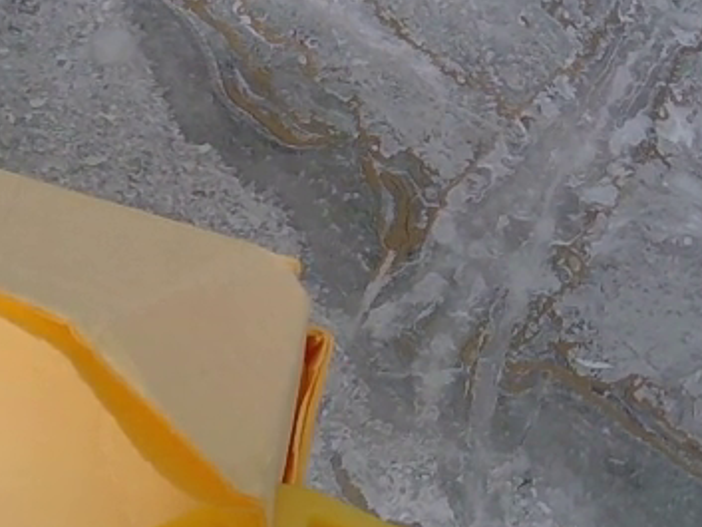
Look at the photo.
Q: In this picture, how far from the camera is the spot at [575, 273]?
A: About 22.9 centimeters.
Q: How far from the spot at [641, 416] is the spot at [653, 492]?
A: About 2.0 centimeters.
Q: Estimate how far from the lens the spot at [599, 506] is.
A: About 21.6 centimeters.
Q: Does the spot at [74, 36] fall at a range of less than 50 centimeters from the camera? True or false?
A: True.
